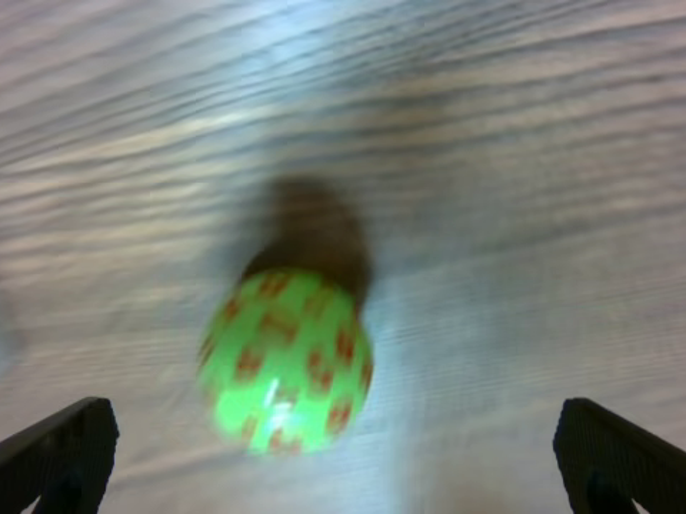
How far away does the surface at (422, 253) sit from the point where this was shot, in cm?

19.4 centimeters.

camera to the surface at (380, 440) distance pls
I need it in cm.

24.0 centimeters.

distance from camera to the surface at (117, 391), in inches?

9.2 inches.

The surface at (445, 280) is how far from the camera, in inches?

7.8 inches.

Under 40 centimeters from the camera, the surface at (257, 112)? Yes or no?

Yes.

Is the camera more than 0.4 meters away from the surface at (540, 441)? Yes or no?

No.

